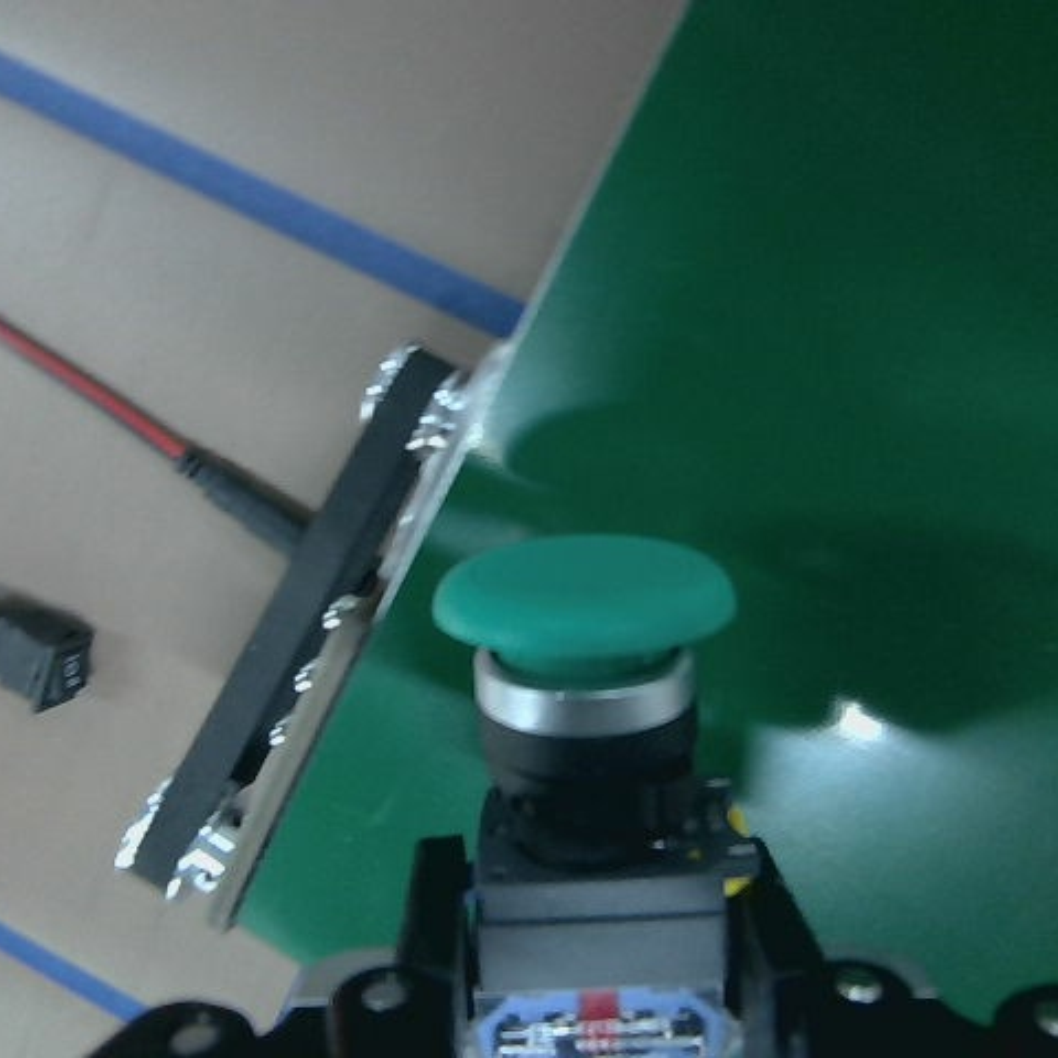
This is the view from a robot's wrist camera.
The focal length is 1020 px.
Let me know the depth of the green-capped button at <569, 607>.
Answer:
around 13.6 cm
